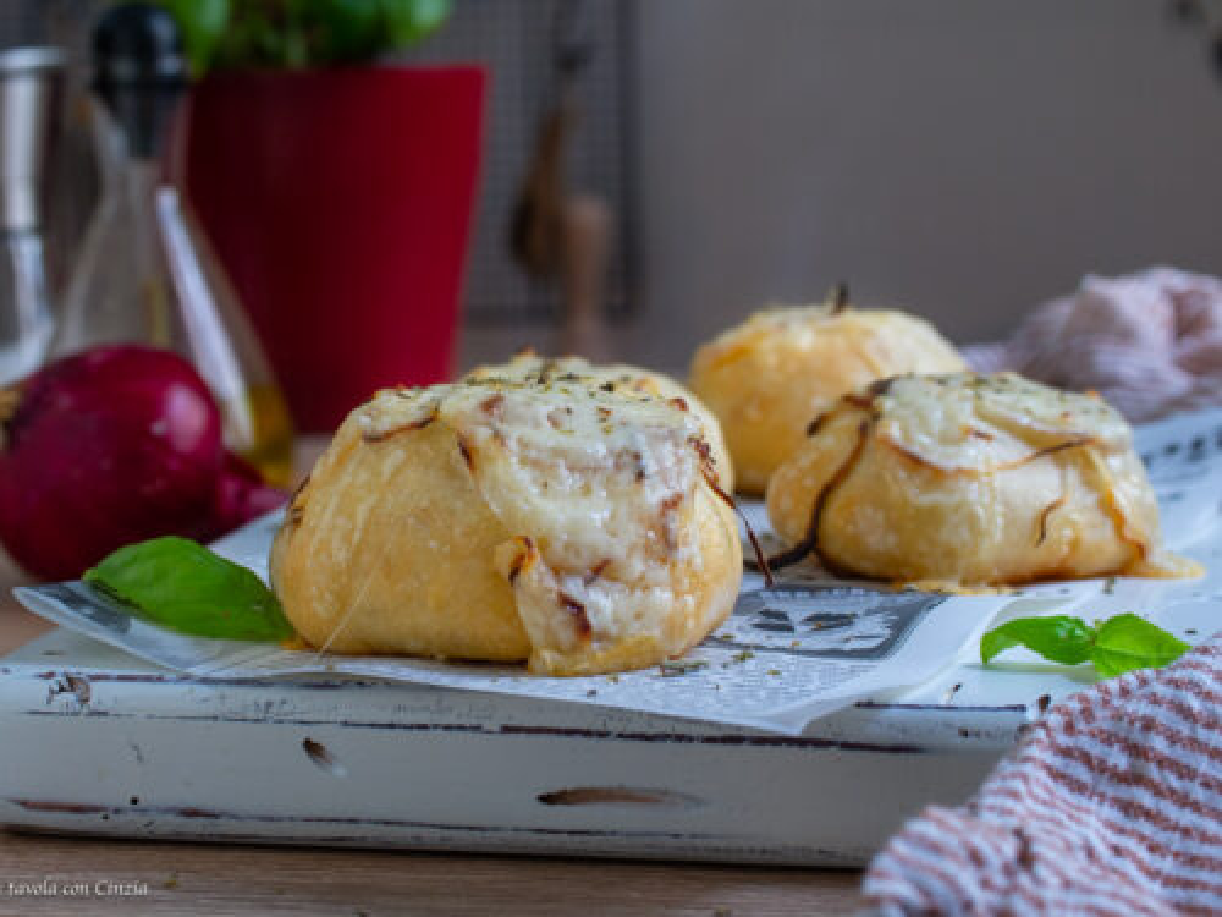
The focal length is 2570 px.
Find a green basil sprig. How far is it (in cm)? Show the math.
Location: (191, 590)
Endpoints: (98, 563), (292, 627)
Size in pixels = √((292 - 98)² + (627 - 563)²) = 204 px
Physical size ≈ 4.3 cm
Depth = focal length · physical size / size in pixels = 2570 · 4.3 / 204 = 54.2 cm
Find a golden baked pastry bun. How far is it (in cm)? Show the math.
Location: (512, 529)
Endpoints: (277, 534), (736, 529)
Size in pixels = √((736 - 277)² + (534 - 529)²) = 459 px
Physical size ≈ 9.2 cm
Depth = focal length · physical size / size in pixels = 2570 · 9.2 / 459 = 51.5 cm
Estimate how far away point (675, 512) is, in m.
0.52
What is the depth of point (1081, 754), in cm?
46.1
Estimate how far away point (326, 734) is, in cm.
49.2
